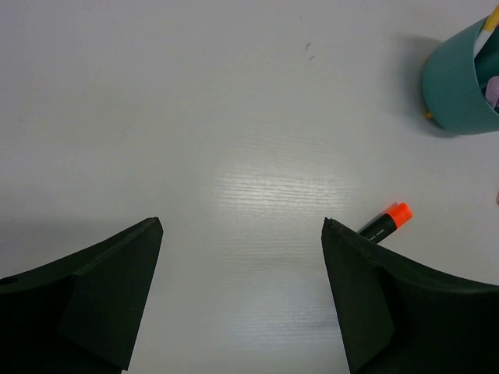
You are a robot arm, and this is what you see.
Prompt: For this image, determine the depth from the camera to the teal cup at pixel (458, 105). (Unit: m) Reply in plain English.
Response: The camera sees the teal cup at pixel (458, 105) at a depth of 0.398 m.

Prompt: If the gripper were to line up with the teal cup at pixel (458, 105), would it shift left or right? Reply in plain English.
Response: The lateral correction needed for the teal cup at pixel (458, 105) is to the right.

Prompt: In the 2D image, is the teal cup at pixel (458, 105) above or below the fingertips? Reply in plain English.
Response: The teal cup at pixel (458, 105) appears above the fingertips in the 2D image.

